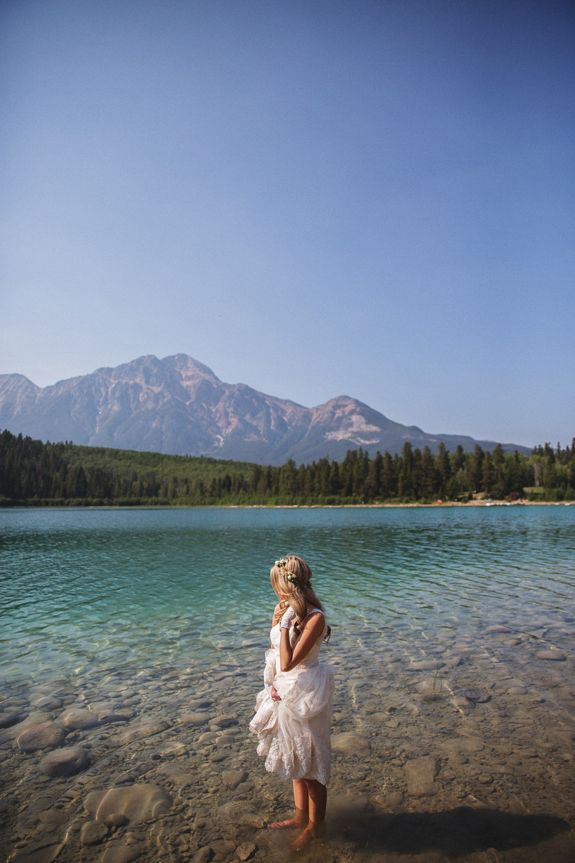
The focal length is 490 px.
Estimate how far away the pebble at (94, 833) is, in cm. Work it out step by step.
Opposite edges: (80, 833), (108, 833)
Physical size ~ 32.3 cm
Size in the image = 108 - 80 = 28 px
Depth = focal length * physical size / size in the image = 490 * 32.3 / 28 = 565.2 cm
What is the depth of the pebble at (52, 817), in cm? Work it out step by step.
Opposite edges: (39, 815), (68, 820)
Physical size ~ 34.7 cm
Size in the image = sqrt((68 - 39)**2 + (820 - 815)**2) = 29 px
Depth = focal length * physical size / size in the image = 490 * 34.7 / 29 = 586.3 cm
